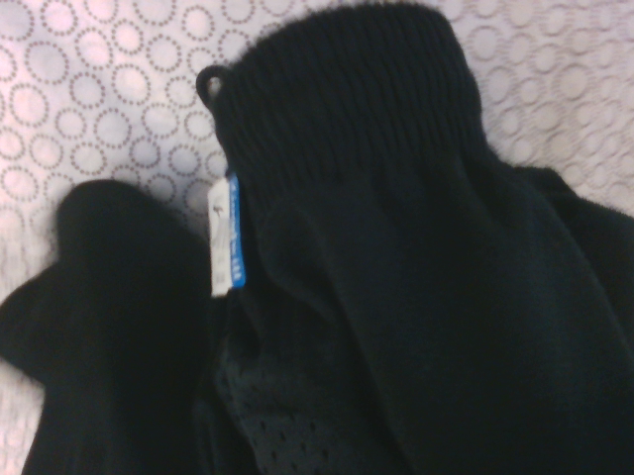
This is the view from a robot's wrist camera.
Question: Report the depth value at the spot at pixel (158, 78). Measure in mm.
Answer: around 236 mm

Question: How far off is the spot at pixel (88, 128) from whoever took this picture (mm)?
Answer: around 239 mm

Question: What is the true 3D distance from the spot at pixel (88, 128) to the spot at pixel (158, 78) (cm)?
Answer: around 3.4 cm

